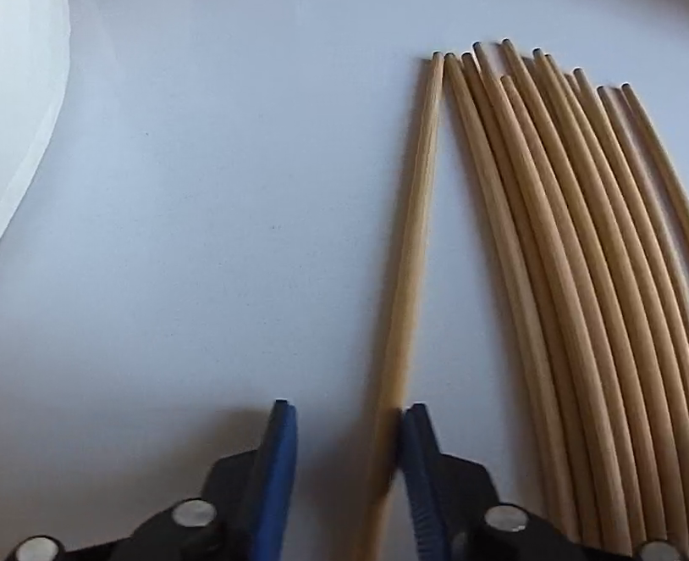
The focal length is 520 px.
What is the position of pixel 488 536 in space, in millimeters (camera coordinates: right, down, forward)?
(23, 40, 73)

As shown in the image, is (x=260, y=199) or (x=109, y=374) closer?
(x=109, y=374)

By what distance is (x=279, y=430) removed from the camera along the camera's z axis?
10.6cm

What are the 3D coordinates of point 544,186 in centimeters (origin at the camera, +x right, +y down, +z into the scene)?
(6.5, -3.1, 15.8)

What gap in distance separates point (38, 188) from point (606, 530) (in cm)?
20.7

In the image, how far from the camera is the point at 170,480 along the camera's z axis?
12.1 cm

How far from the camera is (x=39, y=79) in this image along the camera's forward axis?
5.32 inches

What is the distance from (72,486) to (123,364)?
0.037 m

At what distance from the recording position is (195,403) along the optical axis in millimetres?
130

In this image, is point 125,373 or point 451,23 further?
point 451,23

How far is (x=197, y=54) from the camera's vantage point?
0.188m

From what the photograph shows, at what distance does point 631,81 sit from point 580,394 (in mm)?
147

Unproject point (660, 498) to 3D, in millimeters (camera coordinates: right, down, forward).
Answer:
(87, 60, 114)

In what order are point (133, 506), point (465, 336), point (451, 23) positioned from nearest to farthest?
point (133, 506), point (465, 336), point (451, 23)

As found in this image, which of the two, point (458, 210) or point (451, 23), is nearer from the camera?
point (458, 210)

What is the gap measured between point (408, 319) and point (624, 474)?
74 millimetres

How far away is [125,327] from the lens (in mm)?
138

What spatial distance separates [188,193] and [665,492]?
0.554 feet

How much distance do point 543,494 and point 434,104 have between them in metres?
0.131

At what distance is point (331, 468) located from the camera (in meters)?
0.123

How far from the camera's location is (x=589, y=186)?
158 millimetres

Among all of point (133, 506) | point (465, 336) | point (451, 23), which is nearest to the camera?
point (133, 506)

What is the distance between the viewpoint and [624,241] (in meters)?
0.150
